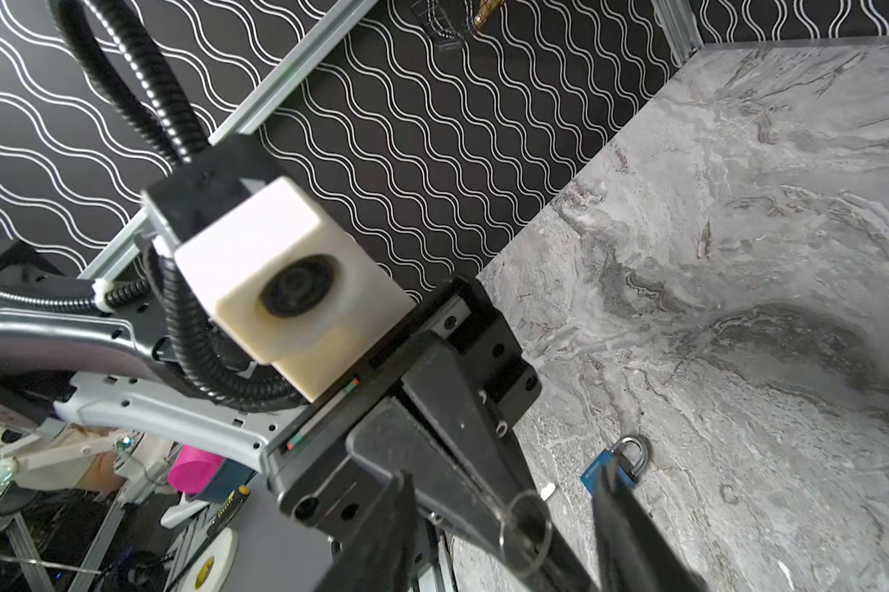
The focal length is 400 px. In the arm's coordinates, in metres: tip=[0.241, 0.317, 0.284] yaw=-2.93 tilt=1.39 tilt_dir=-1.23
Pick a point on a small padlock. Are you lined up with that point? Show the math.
Small padlock: at (636, 441)
Spot straight below the gripper: (549, 525)
Error right in the picture ≈ -0.036 m (measured parallel to the ground, though from here the point appears right of the landing spot)
Error up in the picture ≈ 0.140 m
Picture right, in the arm's axes = (cos(yaw), sin(yaw)) = (cos(-2.93), sin(-2.93)) = (-0.978, -0.210)
Picture up, in the arm's axes = (-sin(yaw), cos(yaw)) = (0.210, -0.978)
Move = error right × picture right + error up × picture up = -0.036 × (-0.978, -0.210) + 0.140 × (0.210, -0.978) = (0.065, -0.129) m
New position = tip + move = (0.241, 0.317) + (0.065, -0.129) = (0.306, 0.188) m
Length of the move = √(0.065² + (-0.129)²) = 0.144 m
Lined up (within 0.02 m)? 0.144 ≥ 0.02, so no
